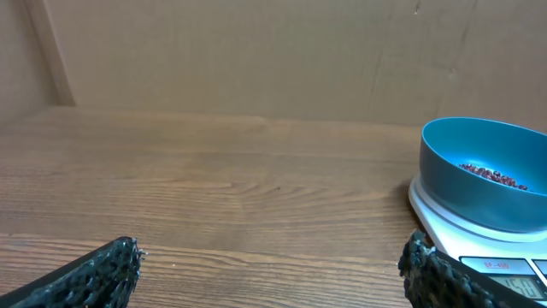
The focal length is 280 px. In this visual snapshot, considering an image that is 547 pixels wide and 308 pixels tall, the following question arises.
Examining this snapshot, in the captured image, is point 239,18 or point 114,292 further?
point 239,18

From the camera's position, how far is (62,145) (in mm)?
489

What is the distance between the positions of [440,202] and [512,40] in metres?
0.425

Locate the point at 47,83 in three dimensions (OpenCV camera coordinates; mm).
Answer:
(-515, -161, 622)

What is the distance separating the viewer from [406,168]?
0.455 meters

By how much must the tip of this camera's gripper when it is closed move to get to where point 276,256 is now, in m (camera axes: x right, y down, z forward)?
(0.003, 0.075, 0.202)

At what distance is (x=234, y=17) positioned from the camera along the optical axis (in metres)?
0.530

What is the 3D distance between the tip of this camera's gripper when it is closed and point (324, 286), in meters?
0.202

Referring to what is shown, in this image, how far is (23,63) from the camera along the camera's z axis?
1.850ft

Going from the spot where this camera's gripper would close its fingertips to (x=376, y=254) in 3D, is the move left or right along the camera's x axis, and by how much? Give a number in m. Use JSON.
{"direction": "right", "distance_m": 0.112}

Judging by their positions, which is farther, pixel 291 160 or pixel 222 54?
pixel 222 54

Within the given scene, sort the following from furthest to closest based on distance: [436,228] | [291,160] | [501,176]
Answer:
[291,160] → [501,176] → [436,228]

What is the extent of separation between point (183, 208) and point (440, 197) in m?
0.307

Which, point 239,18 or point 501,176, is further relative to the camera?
point 239,18

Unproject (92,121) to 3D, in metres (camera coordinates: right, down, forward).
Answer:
(-0.385, -0.071, 0.582)

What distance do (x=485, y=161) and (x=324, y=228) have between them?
0.246 metres

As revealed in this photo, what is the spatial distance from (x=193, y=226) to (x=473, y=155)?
38.7 centimetres

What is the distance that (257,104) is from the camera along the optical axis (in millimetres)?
616

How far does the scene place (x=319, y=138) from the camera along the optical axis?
54.0 centimetres

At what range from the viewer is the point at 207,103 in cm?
62.2

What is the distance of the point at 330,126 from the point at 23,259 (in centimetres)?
51.4

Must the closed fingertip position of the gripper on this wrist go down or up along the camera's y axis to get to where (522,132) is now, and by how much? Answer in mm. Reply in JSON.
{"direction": "up", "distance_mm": 62}

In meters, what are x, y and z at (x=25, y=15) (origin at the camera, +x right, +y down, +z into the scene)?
(-0.500, -0.278, 0.552)

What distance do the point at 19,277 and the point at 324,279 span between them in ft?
0.975

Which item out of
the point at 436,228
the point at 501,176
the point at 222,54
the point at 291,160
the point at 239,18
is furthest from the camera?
the point at 222,54

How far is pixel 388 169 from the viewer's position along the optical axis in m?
0.448

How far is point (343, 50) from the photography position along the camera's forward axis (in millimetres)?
547
